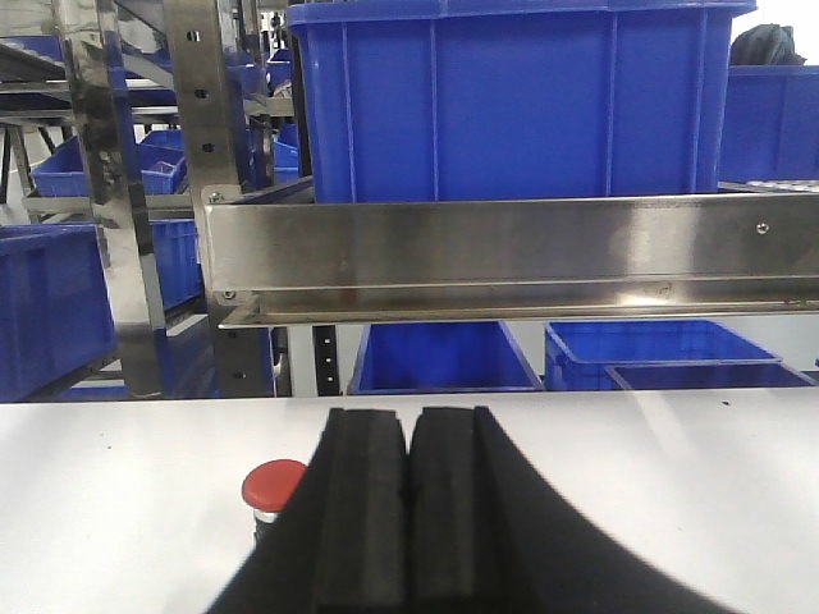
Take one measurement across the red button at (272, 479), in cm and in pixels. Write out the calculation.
Real span ≈ 3.2 cm
Opposite edges: (257, 508), (283, 459)
Span in the image = √((283 - 257)² + (508 - 459)²) = 55 px
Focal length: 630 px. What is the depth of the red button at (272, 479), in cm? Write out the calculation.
Distance = focal length × real span / span in the image = 630 × 3.2 / 55 = 36.7 cm
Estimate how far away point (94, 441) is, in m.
0.501
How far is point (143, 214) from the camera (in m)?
0.617
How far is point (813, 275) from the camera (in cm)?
51.8
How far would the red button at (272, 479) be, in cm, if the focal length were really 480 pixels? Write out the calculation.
Distance = focal length × real span / span in the image = 480 × 3.2 / 55 = 27.9 cm
